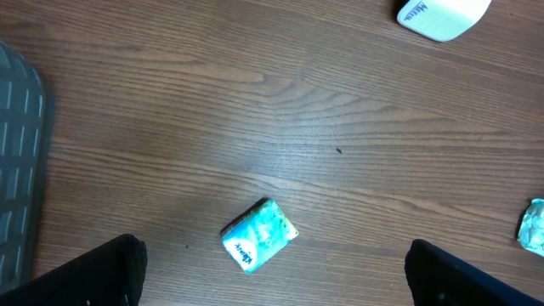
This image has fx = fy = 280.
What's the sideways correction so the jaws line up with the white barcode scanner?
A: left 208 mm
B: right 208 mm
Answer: B
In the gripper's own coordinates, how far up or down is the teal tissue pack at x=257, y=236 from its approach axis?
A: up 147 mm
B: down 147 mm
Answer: B
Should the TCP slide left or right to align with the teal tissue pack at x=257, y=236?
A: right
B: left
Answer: B
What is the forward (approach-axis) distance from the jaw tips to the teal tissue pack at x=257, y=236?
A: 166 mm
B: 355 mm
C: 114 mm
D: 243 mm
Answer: A
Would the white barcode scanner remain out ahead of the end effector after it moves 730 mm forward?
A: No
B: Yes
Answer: A
